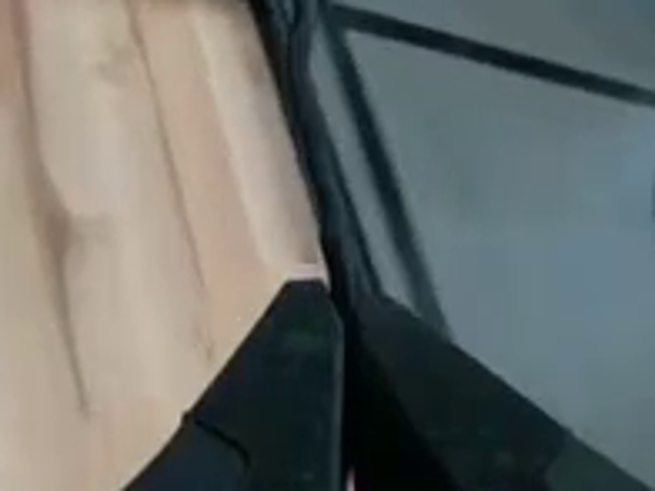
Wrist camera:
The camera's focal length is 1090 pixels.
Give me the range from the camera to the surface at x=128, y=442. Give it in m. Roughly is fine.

Maybe 0.51 metres.

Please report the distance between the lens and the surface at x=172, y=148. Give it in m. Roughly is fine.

The surface at x=172, y=148 sits about 0.62 metres away.

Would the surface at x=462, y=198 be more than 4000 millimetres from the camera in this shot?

no

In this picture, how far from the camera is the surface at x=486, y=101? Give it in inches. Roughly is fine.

Roughly 95 inches from the viewpoint.

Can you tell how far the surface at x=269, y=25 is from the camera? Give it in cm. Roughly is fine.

It's 72 centimetres away.

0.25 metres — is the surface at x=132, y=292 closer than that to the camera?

no

